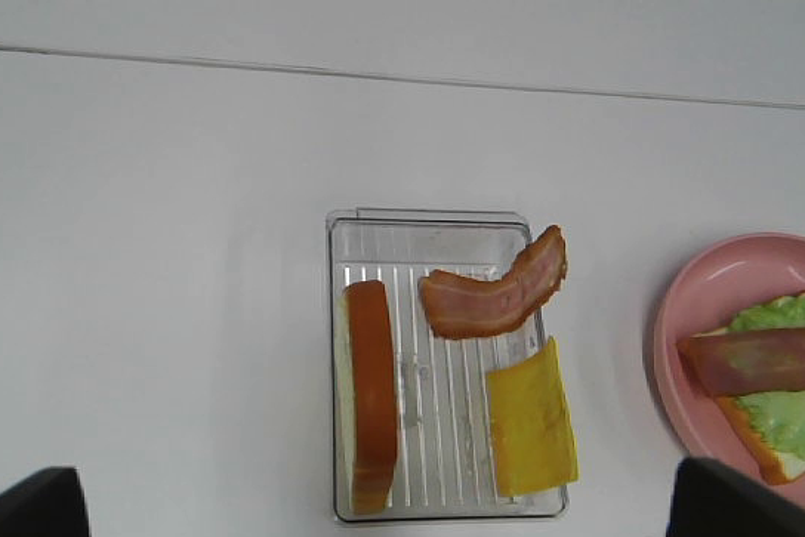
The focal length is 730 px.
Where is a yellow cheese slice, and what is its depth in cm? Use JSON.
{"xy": [531, 429], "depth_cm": 44.3}
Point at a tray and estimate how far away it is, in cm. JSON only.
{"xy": [446, 480], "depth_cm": 45.7}
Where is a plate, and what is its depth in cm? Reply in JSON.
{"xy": [748, 269], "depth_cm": 53.5}
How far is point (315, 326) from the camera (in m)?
0.483
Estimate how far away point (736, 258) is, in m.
0.531
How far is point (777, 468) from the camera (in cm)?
46.8
